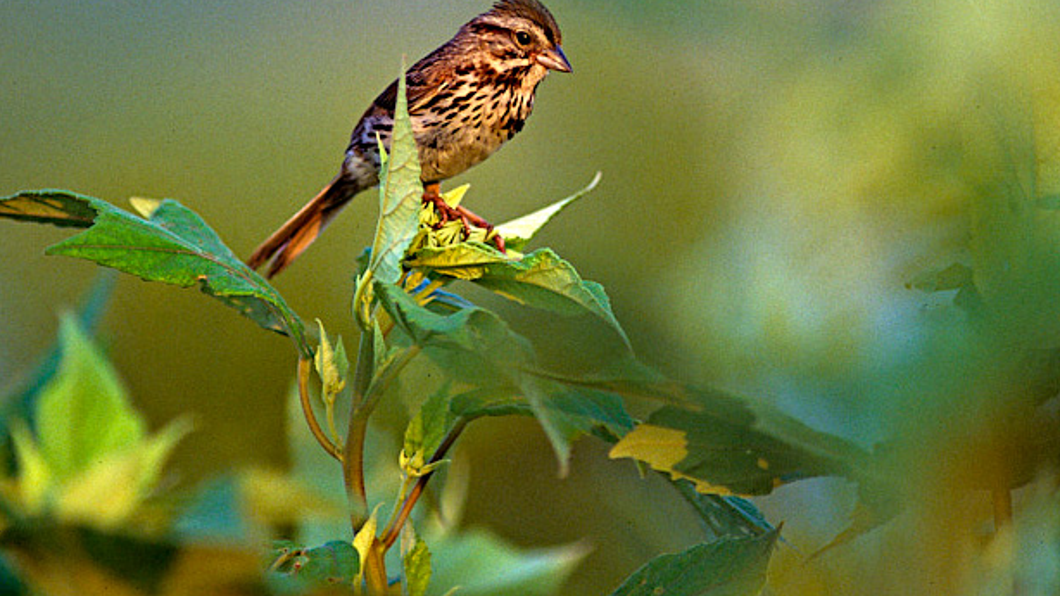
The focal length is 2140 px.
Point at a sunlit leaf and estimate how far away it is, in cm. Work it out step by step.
Location: (392, 209)
Edge pixels: (372, 327), (403, 76)
Apparent size = √((403 - 372)² + (327 - 76)²) = 253 px
True size ≈ 9.6 cm
Distance = focal length · true size / apparent size = 2140 · 9.6 / 253 = 81.2 cm
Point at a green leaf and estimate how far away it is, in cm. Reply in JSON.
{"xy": [142, 249], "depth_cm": 81.6}
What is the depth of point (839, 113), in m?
1.042
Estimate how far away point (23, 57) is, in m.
1.056
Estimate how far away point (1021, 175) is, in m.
0.821
